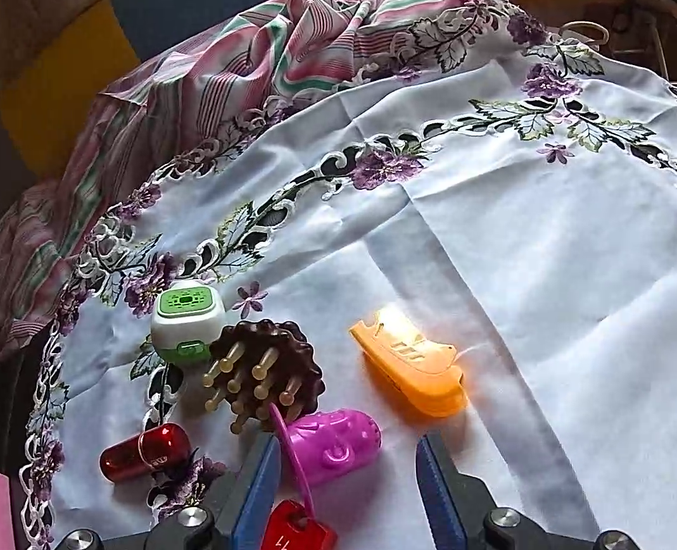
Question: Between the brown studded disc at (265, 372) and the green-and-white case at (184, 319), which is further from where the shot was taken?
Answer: green-and-white case

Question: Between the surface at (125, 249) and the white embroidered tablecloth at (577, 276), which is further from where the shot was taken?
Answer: surface at (125, 249)

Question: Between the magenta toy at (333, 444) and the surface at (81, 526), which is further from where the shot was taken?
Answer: surface at (81, 526)

